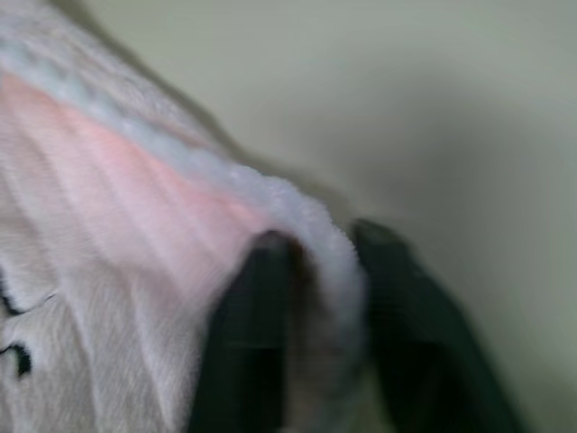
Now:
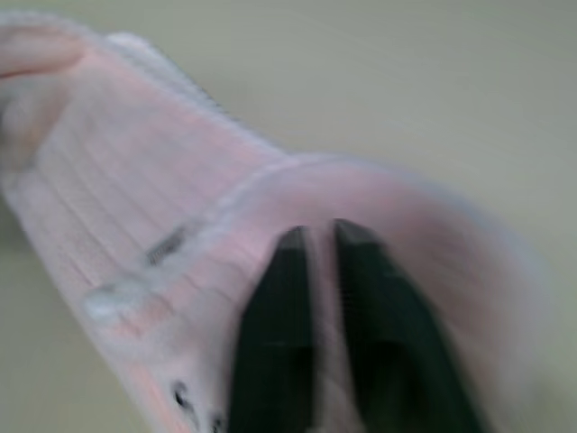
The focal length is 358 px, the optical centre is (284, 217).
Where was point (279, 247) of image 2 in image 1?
on the gripper
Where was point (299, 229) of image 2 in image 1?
moved
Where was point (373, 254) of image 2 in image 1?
on the gripper
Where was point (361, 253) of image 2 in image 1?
on the gripper
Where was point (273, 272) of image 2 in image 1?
on the gripper
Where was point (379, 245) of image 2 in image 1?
on the gripper
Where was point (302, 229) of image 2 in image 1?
moved
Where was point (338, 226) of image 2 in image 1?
on the gripper
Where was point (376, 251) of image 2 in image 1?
on the gripper
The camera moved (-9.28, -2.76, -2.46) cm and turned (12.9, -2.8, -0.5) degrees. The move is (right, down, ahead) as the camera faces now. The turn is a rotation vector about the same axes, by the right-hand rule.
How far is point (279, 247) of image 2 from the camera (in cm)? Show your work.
Match in image 1: it moves with the camera, so can't triangulate
Depth ≈ 8.3 cm
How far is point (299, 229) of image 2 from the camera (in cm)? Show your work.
Match in image 1: it moved, so can't triangulate
Depth ≈ 8.9 cm
